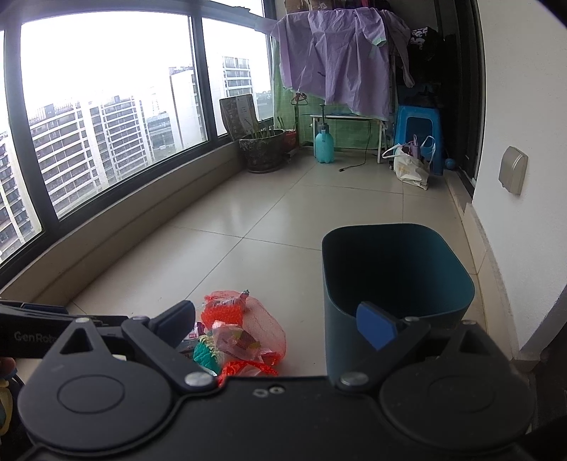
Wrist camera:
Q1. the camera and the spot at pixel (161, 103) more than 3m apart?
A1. no

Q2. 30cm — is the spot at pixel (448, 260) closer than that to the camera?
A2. no

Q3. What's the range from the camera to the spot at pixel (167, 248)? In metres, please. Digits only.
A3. 1.014

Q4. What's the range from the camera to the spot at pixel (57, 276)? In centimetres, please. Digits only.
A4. 72.2

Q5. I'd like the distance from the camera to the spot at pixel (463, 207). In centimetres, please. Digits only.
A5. 100.0

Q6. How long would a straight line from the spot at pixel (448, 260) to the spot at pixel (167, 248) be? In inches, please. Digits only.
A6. 38.6

